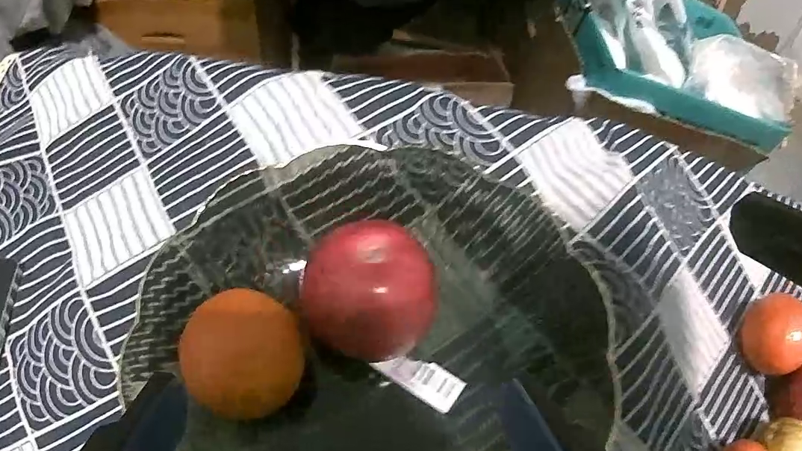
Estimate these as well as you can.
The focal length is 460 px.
If the red apple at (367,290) rolls and bumps the fruit at (239,343), does the fruit at (239,343) get pushed left or right as the camera sees it? Answer: left
Which would a vertical shutter slit moving right-to-left across the frame expose first, the red apple or the fruit at (239,343)? Answer: the red apple
